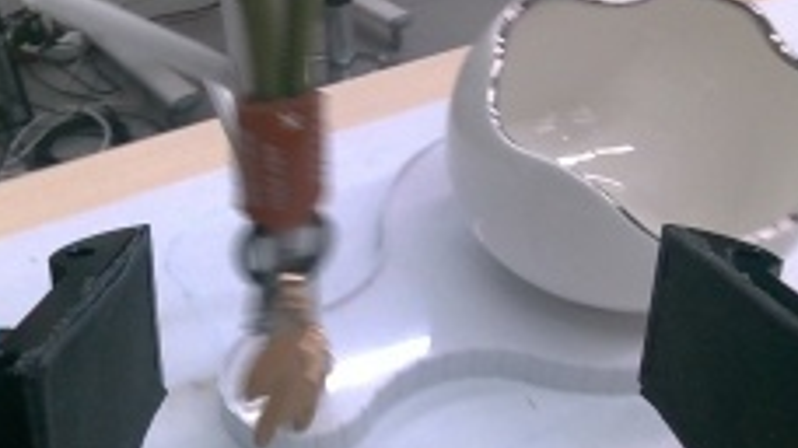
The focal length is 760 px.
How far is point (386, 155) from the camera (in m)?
0.392
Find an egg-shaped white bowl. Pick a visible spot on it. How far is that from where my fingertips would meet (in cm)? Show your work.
Where the fingertips would meet: pixel (405, 312), depth ≈ 11.2 cm
Egg-shaped white bowl: pixel (642, 113), depth ≈ 32.0 cm
Forward = object depth − fingertip depth = 32.0 − 11.2 = 20.8 cm
Right of the fingertips ≈ 12.0 cm
Down from the fingertips ≈ -7.2 cm
Straight-line distance = √(forward² + right² + down²) = √(20.8² + 12.0² + (-7.2)²) = 25.1 cm
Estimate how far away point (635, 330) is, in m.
0.286
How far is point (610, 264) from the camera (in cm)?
24.5
